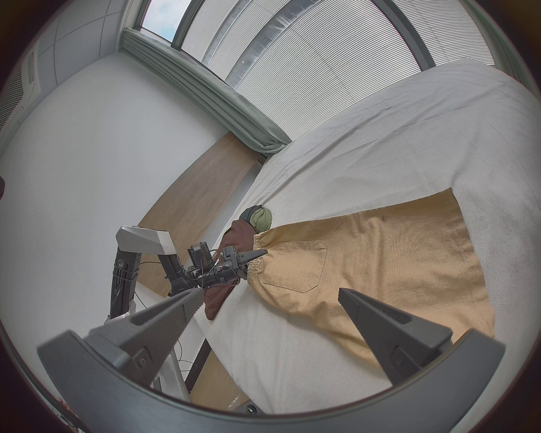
Operator: What's the distance to the spot at pixel column 146, row 189 from the camera position in cm? Digits only.
Robot: 79.8
Operator: How far off is the spot at pixel column 266, row 322 from whoever took this picture in cm? Digits only.
Robot: 29.3
Operator: Which one's nearer, the spot at pixel column 279, row 104 or the spot at pixel column 271, row 328?
Robot: spot at pixel column 271, row 328
Operator: Is the spot at pixel column 389, row 291 nearer to the point the photo was taken from than the spot at pixel column 255, row 92? Yes or no?
Robot: yes
